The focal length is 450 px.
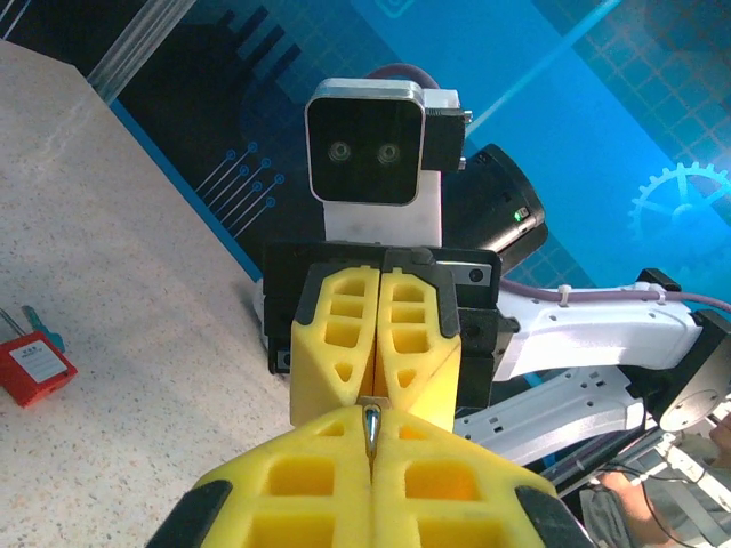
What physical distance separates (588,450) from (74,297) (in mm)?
738

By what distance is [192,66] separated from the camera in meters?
0.78

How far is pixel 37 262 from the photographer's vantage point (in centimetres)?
41.3

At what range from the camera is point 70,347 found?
37.9cm

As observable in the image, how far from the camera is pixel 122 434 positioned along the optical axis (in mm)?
363

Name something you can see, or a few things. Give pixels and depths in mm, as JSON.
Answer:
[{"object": "counter", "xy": [137, 228], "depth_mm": 574}, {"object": "red padlock", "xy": [32, 371], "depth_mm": 318}]

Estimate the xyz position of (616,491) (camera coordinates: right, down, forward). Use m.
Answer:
(0.412, 0.359, 0.723)

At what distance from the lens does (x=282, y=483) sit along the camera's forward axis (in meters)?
0.07

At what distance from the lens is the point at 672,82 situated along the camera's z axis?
62.4 cm

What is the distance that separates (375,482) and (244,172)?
777 millimetres

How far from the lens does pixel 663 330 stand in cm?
34.6

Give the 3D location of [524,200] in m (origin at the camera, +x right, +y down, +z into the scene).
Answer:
(0.088, -0.040, 0.244)

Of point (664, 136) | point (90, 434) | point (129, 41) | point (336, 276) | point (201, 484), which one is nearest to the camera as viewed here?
point (201, 484)

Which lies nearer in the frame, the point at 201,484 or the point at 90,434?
the point at 201,484

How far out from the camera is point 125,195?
603mm

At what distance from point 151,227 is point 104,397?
0.950ft

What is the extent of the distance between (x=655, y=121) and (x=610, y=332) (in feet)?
1.51

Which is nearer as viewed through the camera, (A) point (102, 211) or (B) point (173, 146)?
(A) point (102, 211)
